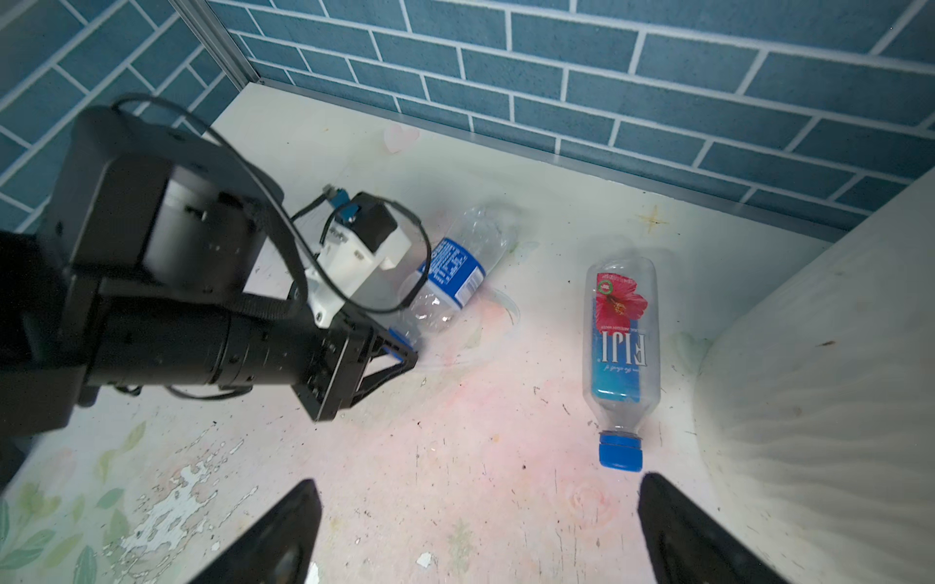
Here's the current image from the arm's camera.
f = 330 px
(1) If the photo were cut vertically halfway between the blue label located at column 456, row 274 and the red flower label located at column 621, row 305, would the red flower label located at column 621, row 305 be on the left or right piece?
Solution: Right
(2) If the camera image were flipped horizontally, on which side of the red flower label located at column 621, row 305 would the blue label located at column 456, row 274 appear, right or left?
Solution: Right
